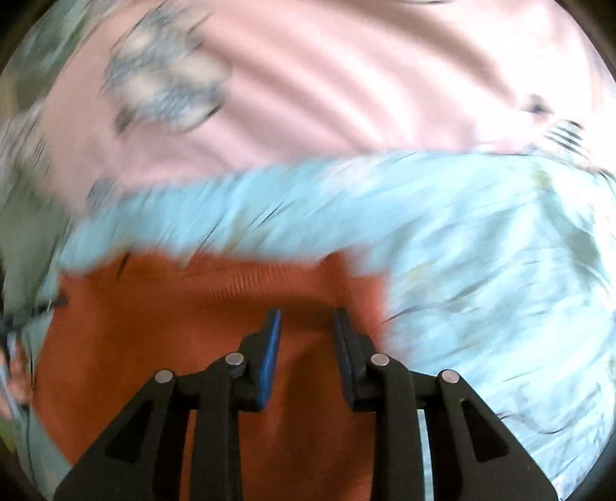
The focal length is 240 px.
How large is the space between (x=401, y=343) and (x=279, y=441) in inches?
3.20

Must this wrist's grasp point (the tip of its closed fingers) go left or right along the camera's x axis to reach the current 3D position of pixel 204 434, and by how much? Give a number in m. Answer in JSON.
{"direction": "left", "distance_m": 0.028}

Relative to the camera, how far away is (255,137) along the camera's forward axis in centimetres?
24.9

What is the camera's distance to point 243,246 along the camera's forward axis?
0.20m

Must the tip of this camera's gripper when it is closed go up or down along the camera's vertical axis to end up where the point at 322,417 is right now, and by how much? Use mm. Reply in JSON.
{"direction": "down", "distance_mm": 42}

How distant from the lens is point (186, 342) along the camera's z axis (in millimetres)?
127

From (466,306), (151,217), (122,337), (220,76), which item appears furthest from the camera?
(151,217)

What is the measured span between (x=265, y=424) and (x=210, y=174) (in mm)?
272

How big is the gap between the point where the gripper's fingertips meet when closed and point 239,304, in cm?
4.3

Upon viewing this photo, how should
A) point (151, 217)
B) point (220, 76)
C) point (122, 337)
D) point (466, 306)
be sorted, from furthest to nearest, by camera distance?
point (151, 217)
point (220, 76)
point (122, 337)
point (466, 306)

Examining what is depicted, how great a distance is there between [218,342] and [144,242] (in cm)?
19.2

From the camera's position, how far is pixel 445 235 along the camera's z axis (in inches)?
5.82

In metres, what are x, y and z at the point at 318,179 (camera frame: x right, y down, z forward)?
(0.012, -0.073, 0.221)

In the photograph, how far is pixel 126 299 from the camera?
0.15 m

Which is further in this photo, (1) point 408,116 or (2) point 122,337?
(1) point 408,116

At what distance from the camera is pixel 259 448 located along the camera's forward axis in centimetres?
9.0

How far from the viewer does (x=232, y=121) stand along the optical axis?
0.23 metres

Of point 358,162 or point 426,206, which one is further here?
point 358,162

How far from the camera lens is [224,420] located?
0.05 meters

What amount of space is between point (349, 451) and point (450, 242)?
0.14 metres

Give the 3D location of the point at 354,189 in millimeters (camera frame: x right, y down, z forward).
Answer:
(43, -59, 205)

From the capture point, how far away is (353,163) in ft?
0.72

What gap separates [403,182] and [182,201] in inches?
9.75

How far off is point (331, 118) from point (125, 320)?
270 mm

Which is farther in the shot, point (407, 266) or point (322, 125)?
point (322, 125)

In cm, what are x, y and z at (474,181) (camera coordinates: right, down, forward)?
(15.7, -6.8, 17.4)

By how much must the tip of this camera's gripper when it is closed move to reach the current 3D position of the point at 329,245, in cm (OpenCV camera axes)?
(1.6, -4.3, 4.8)
